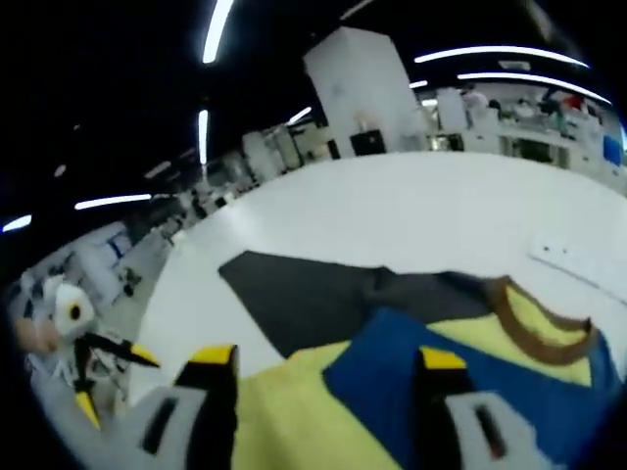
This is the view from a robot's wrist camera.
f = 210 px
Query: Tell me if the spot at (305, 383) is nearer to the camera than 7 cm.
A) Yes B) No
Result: B) No
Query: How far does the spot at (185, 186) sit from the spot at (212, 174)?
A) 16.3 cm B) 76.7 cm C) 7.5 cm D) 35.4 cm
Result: B) 76.7 cm
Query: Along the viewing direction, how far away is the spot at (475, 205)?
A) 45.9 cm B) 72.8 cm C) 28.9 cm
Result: C) 28.9 cm
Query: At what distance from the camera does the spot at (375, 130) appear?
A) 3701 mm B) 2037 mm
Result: B) 2037 mm
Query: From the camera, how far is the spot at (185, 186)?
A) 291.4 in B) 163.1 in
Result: B) 163.1 in
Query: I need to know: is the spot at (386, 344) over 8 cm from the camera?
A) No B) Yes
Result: B) Yes
